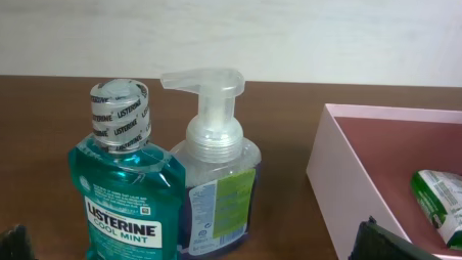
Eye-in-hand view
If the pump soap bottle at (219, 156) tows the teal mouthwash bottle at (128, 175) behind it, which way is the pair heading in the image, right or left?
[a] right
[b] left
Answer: a
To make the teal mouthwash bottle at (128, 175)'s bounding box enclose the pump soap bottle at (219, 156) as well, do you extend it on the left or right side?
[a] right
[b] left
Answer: a
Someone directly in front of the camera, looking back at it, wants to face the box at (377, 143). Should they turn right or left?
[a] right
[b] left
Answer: b
